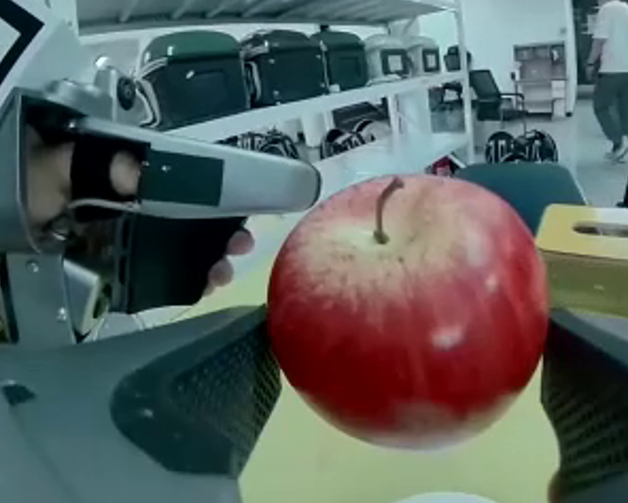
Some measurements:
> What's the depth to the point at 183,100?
2.5 feet.
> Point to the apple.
410,298
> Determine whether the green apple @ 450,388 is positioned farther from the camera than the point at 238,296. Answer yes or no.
Green apple not visible.
